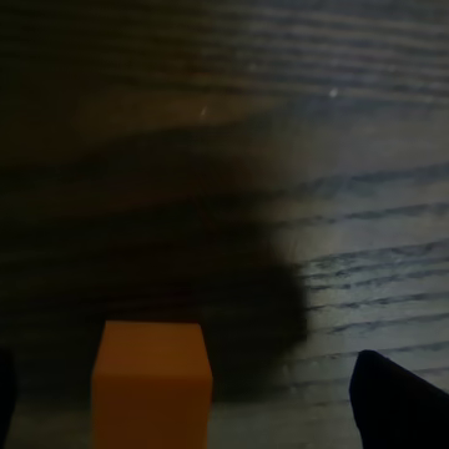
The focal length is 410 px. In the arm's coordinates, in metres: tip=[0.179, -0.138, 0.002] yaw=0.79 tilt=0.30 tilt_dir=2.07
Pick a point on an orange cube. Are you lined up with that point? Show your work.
Orange cube: pixel (151, 382)
Where the gripper would land: (180, 374)
Offset right in the picture ≈ -0.006 m
Offset up in the picture ≈ 0.006 m
Picture right, in the arm's axes = (cos(yaw), sin(yaw)) = (cos(0.79), sin(0.79)) = (0.704, 0.710)
Picture up, in the arm's axes = (-sin(yaw), cos(yaw)) = (-0.710, 0.704)
Move = offset right × picture right + offset up × picture up = -0.006 × (0.704, 0.710) + 0.006 × (-0.710, 0.704) = (-0.008, 0.000) m
Target = tip + move = (0.179, -0.138) + (-0.008, 0.000) = (0.171, -0.138) m
Distance to move = √((-0.008)² + 0.000²) = 0.008 m
Lined up (within 0.02 m)? 0.008 < 0.02, so yes
